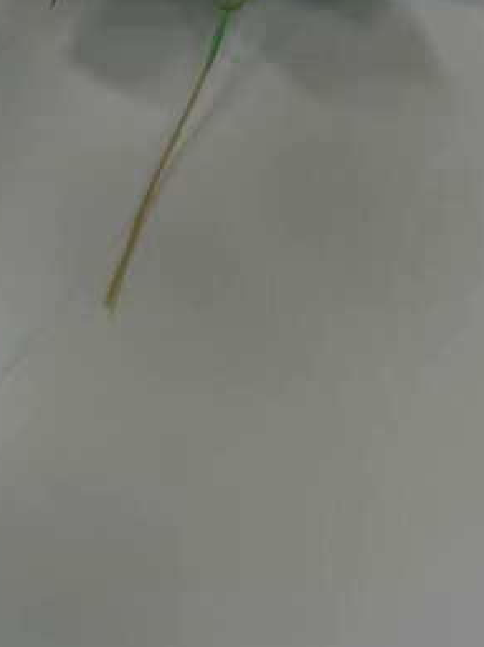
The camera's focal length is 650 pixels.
Comparing pixel (99, 298) and pixel (212, 503), the more distant object is pixel (99, 298).
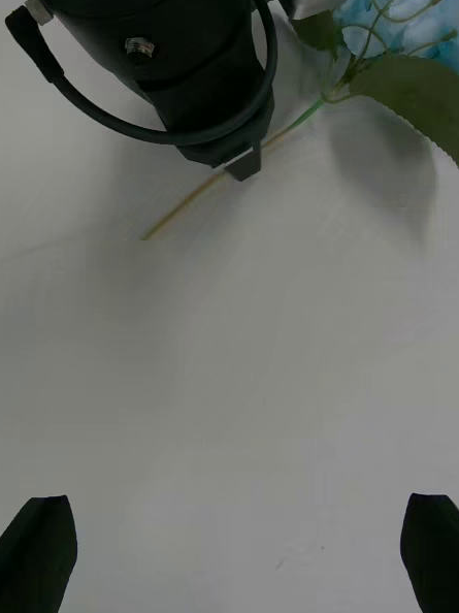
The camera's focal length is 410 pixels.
Comparing pixel (71, 215) and pixel (34, 46), the more distant object is pixel (71, 215).
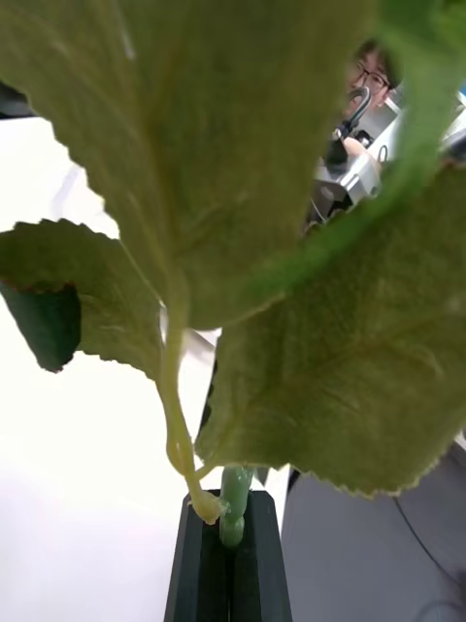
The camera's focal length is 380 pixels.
Comparing pixel (73, 445) and pixel (27, 501), the more distant object is pixel (73, 445).
